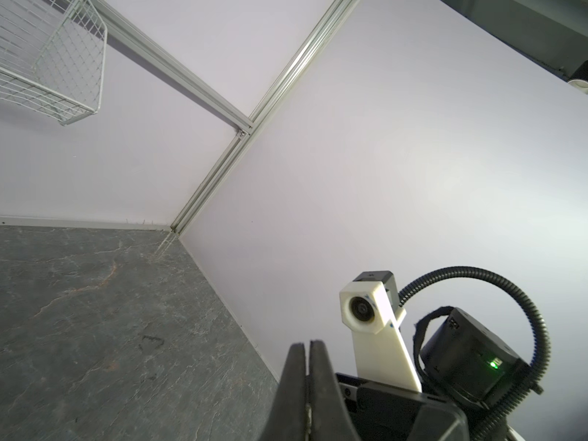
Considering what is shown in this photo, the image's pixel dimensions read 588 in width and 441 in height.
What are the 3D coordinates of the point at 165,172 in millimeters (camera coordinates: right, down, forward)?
(-344, -121, 679)

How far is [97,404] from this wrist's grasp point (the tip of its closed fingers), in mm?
433

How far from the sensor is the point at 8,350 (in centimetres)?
34.4

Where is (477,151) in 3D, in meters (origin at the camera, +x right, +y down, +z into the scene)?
(0.434, -0.151, 0.566)

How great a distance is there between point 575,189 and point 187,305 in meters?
0.897

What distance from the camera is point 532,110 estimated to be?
1.748 ft

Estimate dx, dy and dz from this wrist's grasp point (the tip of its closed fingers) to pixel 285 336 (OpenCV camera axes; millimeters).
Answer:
(-25, 253, 598)

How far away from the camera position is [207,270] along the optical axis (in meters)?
0.757

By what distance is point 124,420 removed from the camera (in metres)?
0.370

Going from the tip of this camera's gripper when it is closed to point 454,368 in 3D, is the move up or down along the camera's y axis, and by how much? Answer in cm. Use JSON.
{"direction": "down", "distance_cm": 6.9}

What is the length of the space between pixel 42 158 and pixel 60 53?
0.690 ft

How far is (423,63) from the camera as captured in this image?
24.21 inches

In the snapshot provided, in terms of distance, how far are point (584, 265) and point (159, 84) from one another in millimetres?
946

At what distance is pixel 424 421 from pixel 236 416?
0.454 meters

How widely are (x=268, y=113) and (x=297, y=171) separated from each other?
192mm

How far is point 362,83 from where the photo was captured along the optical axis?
2.183 ft

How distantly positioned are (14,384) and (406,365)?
465mm

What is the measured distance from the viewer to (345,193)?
0.665m

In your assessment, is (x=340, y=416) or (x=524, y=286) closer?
(x=340, y=416)

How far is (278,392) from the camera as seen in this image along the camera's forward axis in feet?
0.229

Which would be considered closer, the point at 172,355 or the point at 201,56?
the point at 172,355

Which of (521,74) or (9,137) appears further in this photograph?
(521,74)

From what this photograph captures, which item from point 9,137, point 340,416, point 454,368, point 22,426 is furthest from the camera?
point 9,137

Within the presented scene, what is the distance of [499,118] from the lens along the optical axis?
55.3 cm

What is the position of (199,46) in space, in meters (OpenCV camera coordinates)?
(-0.193, -0.332, 0.509)

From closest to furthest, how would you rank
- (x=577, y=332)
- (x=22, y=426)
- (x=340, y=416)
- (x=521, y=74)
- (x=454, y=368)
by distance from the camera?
(x=340, y=416) < (x=454, y=368) < (x=22, y=426) < (x=577, y=332) < (x=521, y=74)

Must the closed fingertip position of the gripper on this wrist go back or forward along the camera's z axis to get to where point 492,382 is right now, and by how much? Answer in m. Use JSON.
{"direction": "forward", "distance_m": 0.099}
